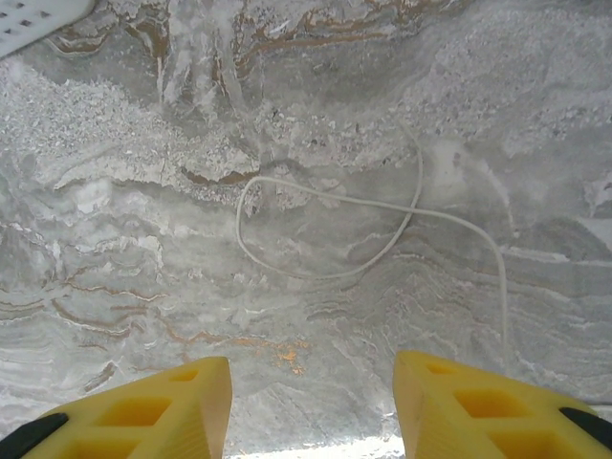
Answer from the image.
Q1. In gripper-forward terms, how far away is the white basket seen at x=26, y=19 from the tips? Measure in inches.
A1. 5.2 in

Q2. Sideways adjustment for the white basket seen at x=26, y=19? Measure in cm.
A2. Left 13.4 cm

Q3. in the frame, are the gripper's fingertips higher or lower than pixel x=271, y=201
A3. Lower

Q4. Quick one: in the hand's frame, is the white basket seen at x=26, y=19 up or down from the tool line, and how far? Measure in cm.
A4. Up 8.7 cm

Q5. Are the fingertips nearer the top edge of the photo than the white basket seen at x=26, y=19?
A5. No

